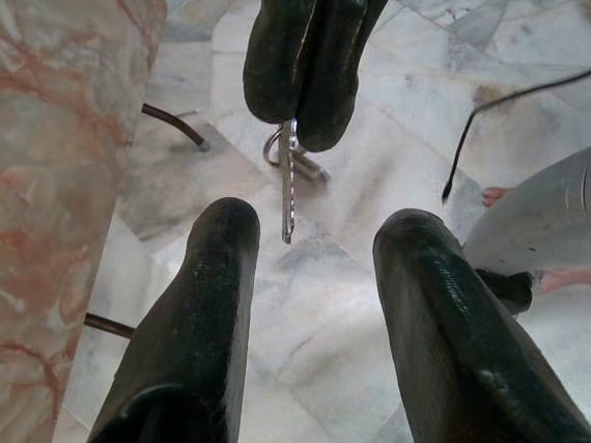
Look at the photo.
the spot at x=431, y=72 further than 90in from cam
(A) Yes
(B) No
B
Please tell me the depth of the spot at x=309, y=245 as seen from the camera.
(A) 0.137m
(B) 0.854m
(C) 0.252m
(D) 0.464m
B
